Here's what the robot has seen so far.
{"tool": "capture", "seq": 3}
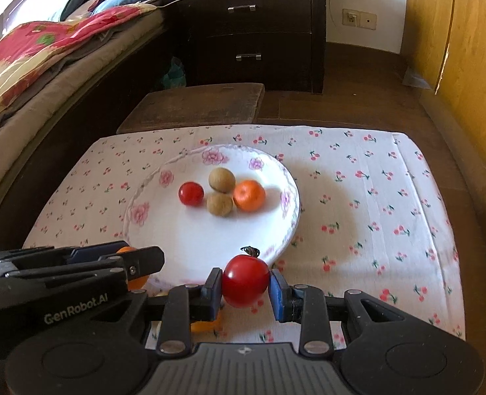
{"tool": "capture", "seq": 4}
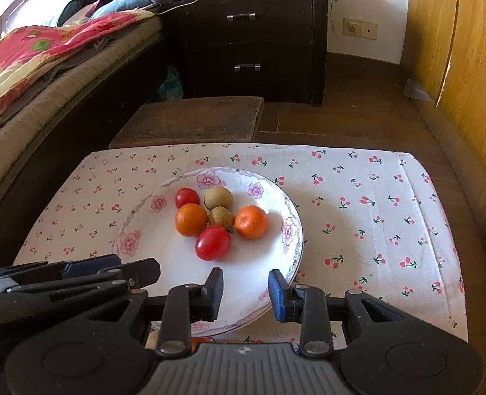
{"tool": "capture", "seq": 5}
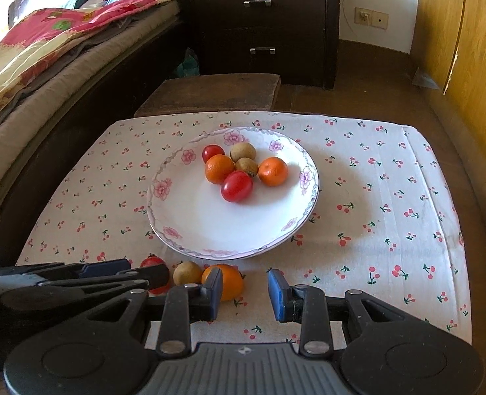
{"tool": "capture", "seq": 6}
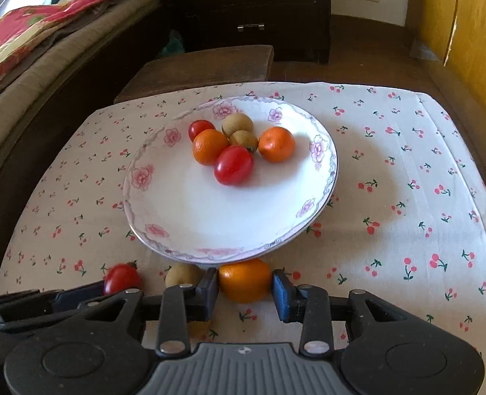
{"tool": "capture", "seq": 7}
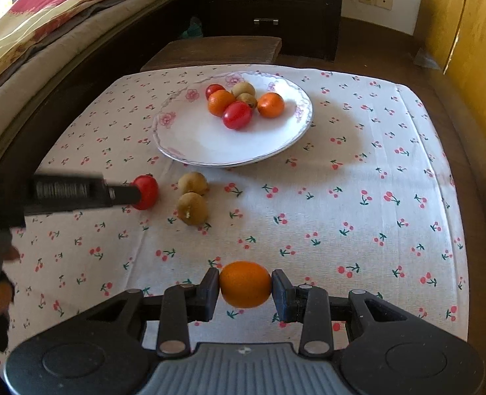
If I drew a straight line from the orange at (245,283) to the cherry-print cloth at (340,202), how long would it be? 5.5 inches.
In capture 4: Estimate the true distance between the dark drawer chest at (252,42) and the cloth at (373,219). 29.4 inches.
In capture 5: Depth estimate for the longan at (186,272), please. 8.1 inches.
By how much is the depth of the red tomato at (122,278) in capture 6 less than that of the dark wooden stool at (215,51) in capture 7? 11.1 inches.
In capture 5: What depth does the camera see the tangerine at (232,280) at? 7.7 inches.
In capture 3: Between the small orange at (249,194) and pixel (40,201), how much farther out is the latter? 3.7 inches.
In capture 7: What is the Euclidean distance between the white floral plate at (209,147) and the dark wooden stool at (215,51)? 11.7 inches.
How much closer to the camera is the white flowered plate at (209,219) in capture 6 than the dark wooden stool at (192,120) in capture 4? 8.7 inches.
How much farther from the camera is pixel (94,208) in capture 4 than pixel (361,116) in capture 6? 2.3 inches.
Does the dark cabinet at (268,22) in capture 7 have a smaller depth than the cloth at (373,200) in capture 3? No.
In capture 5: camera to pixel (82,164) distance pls 14.6 inches.
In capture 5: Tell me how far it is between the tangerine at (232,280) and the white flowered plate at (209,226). 3.0 inches.
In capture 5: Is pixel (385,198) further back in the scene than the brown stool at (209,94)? No.
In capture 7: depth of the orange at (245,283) 4.9 inches.
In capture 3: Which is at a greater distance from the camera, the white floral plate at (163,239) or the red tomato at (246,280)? The white floral plate.
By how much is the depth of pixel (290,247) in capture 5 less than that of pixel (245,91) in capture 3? 8.7 inches.
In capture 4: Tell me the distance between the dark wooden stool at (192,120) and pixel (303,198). 10.1 inches.
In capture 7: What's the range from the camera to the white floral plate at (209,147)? 10.8 inches.
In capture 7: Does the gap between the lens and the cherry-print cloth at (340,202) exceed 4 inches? Yes.
